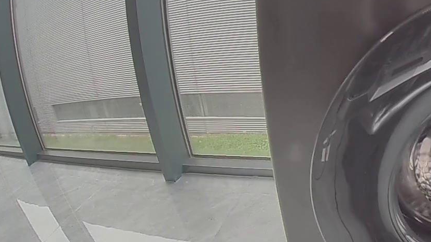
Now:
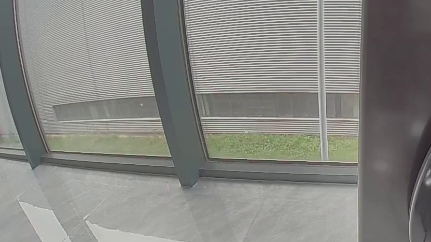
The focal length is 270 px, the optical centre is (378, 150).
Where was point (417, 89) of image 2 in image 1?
[311, 81]
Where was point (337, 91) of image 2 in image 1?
hidden
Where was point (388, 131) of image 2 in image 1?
[290, 121]
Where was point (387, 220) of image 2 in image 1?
[304, 206]
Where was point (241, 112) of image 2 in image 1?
[221, 110]
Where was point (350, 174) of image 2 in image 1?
hidden
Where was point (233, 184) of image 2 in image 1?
[214, 179]
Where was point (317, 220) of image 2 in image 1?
hidden
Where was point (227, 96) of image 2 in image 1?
[208, 94]
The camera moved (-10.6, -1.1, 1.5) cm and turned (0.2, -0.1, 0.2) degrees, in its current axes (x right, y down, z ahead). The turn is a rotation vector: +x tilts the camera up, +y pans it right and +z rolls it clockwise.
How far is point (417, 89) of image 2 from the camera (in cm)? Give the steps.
Match in image 1: (311, 81)
Lens distortion: small
With the camera's turn undone = (311, 81) rotated by (-0.2, 0.1, -0.2) degrees = (311, 82)
Shift in x = 311 - 417 = -106 px
Pixels from centre = 311 - 378 = -67 px
Depth = (focal length × move right - pixels from centre × move ahead) / shift = (270 × (-10.6) - (-67) × 1.5) / (-106) = (-2862 - (-100.5)) / (-106) = -2761.5 / (-106) = 26.1 cm
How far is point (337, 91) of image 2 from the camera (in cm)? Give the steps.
Match in image 1: hidden, so can't triangulate
Depth by eye ≈ 101.7 cm
